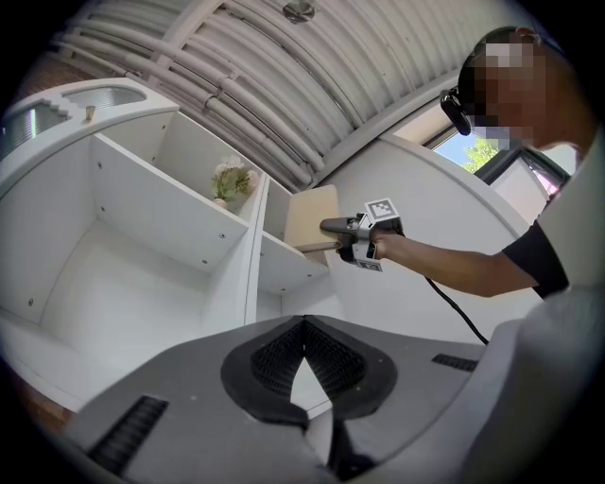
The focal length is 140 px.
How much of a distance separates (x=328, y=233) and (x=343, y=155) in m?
1.225

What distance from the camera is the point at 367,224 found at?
0.315 m

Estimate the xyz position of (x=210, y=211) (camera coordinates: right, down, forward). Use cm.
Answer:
(-17.7, -5.8, 24.1)

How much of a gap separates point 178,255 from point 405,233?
946 mm

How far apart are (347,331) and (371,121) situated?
176.0cm

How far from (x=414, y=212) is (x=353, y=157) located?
3.096 feet

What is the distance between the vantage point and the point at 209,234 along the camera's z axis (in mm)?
279

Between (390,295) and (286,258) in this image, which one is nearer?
(286,258)

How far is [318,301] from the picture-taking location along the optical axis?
17.30 inches

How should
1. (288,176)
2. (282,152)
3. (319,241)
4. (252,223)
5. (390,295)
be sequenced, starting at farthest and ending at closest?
1. (288,176)
2. (282,152)
3. (390,295)
4. (319,241)
5. (252,223)

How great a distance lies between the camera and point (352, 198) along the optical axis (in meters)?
1.056

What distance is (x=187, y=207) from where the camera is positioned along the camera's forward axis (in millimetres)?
225

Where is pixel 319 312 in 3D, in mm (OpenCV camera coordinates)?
(49, 223, 418)

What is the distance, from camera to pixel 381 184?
91.0 centimetres

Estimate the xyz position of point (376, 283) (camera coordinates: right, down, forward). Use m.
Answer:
(0.370, 0.210, 0.657)

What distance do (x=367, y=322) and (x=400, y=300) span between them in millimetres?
188

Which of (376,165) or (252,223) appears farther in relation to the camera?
(376,165)

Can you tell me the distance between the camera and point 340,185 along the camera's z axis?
4.000 feet

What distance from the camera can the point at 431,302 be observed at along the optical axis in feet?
1.475

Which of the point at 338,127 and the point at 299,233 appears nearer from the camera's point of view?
the point at 299,233

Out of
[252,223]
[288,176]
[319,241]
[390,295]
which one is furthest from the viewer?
[288,176]

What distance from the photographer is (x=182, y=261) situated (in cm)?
32.5

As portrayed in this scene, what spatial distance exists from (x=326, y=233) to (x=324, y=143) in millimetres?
1399
